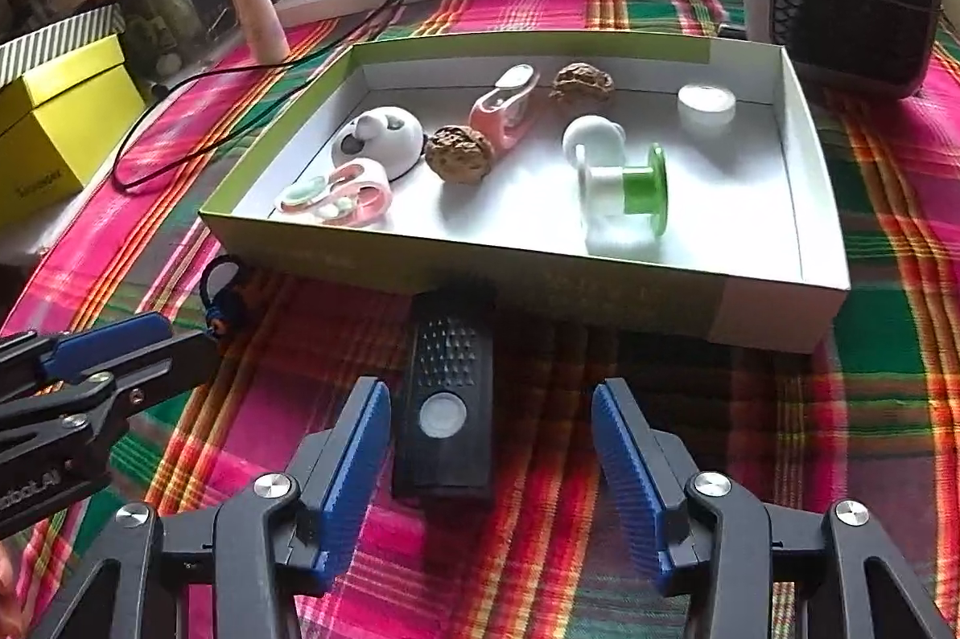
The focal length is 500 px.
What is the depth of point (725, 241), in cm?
16.8
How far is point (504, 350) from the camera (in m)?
0.159
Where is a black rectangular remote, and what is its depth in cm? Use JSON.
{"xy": [446, 405], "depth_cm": 12.7}
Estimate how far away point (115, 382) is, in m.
0.112
